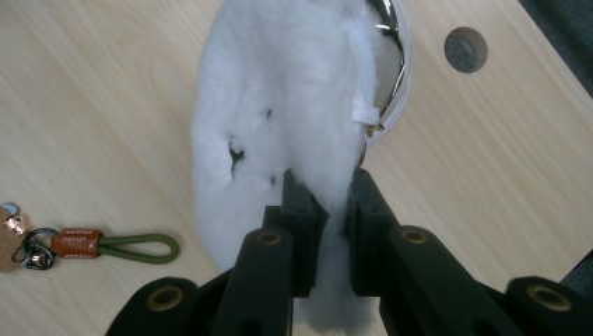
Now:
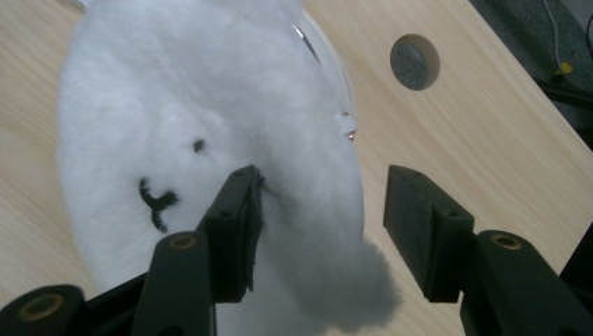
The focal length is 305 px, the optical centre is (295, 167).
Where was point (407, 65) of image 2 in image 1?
[458, 51]
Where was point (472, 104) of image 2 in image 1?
[513, 91]
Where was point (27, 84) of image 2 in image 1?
[178, 30]
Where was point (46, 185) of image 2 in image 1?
[179, 100]
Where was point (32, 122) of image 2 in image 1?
[177, 56]
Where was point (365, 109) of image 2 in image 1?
[418, 82]
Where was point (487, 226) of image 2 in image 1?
[516, 197]
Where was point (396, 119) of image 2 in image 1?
[443, 93]
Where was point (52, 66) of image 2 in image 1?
[196, 20]
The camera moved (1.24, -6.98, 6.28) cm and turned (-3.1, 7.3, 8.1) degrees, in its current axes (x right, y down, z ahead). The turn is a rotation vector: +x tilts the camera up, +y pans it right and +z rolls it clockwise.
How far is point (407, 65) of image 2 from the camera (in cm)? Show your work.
In image 1: (458, 51)
Lens distortion: small
With the camera's turn undone = (458, 51) rotated by (3.1, -7.3, -8.1) degrees = (396, 20)
Parallax in y = 20 - 65 = -45 px
Pixels from centre = 20 - 167 = -147 px
Depth = (focal length * move down - pixels from centre * move ahead) / parallax = (305 * (-6.98) - (-147) * 6.28) / (-45) = (-2128.9 - (-923.16)) / (-45) = -1205.74 / (-45) = 26.8 cm
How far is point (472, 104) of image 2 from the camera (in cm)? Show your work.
In image 1: (513, 91)
Lens distortion: small
With the camera's turn undone = (513, 91) rotated by (3.1, -7.3, -8.1) degrees = (449, 54)
Parallax in y = 54 - 104 = -50 px
Pixels from centre = 54 - 167 = -113 px
Depth = (focal length * move down - pixels from centre * move ahead) / parallax = (305 * (-6.98) - (-113) * 6.28) / (-50) = (-2128.9 - (-709.64)) / (-50) = -1419.26 / (-50) = 28.4 cm
